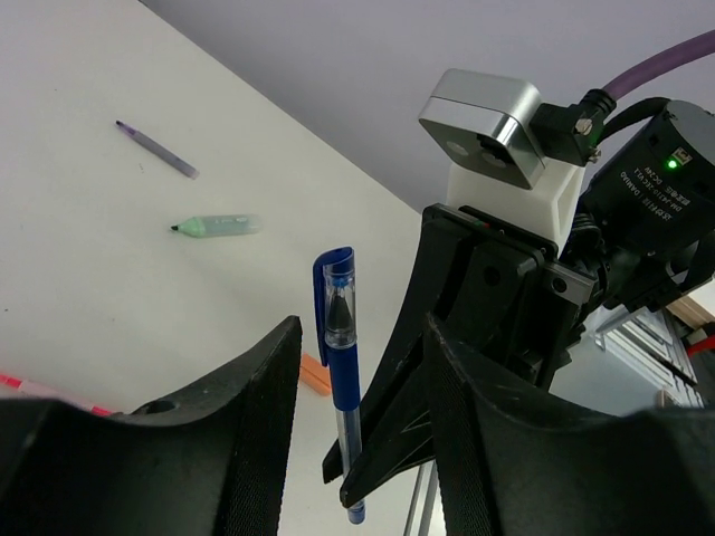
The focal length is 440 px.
whats the distance to the blue pen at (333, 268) from the gripper fingers
(1) 8 millimeters
(2) 15 millimeters
(3) 27 millimeters
3

